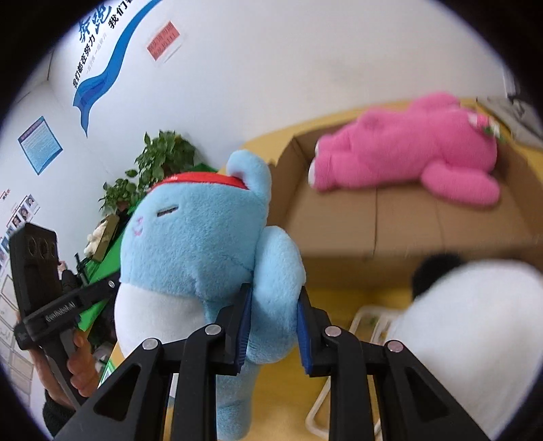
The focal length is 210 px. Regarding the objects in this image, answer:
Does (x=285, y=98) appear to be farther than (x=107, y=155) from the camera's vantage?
No

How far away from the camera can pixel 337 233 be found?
29.4 cm

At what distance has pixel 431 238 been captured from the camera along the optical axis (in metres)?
0.21

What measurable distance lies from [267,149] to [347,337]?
28.49 inches

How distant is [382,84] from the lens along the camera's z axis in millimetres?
520

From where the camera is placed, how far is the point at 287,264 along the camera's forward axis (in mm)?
111

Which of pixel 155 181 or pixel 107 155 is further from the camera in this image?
pixel 107 155

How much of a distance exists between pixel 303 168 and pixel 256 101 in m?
0.54

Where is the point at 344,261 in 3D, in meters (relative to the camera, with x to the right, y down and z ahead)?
(0.069, 0.026, 0.188)

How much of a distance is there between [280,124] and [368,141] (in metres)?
0.66

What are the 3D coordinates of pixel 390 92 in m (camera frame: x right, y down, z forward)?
(0.430, -0.512, 0.532)

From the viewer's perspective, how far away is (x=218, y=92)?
29.78 inches

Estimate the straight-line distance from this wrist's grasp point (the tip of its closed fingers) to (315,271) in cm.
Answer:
10.1

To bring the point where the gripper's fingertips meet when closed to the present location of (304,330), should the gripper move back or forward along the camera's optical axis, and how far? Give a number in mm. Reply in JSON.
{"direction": "back", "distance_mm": 51}

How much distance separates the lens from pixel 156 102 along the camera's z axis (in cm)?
85.8

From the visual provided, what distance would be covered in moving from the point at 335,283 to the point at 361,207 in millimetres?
139

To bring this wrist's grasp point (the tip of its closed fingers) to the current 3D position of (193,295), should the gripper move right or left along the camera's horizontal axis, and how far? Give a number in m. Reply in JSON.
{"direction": "left", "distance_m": 0.042}

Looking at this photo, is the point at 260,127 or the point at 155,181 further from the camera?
the point at 155,181

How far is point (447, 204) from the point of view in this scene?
0.22 metres

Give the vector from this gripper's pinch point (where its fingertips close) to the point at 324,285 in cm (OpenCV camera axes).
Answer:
(6.2, 2.4, 10.9)

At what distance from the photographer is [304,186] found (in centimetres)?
41.1

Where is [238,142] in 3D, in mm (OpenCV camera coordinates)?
(-168, -458, 962)

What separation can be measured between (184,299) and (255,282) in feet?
0.13

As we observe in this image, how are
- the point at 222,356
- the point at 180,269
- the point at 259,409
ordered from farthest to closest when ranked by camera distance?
the point at 259,409 → the point at 180,269 → the point at 222,356

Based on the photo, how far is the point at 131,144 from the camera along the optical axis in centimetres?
117.6

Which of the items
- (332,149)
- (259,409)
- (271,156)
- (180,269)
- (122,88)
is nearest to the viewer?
(180,269)
